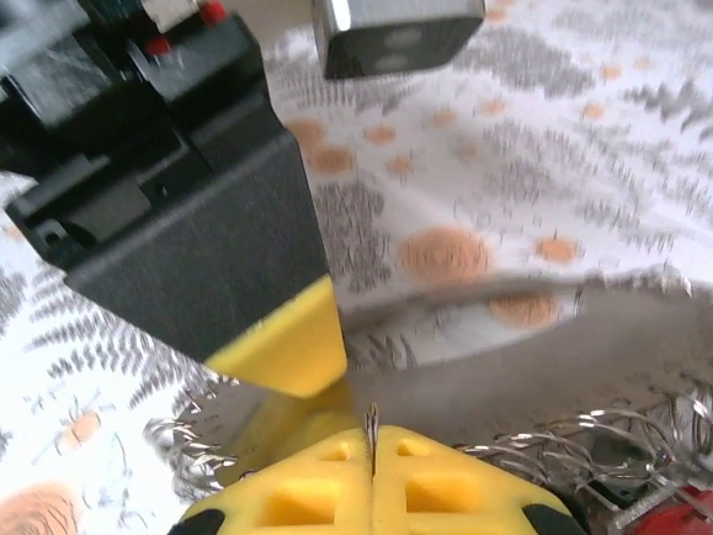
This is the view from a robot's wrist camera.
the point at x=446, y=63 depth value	15.2 cm
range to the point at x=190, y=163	10.5 cm
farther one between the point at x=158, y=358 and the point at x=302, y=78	the point at x=302, y=78
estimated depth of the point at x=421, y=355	19.3 cm
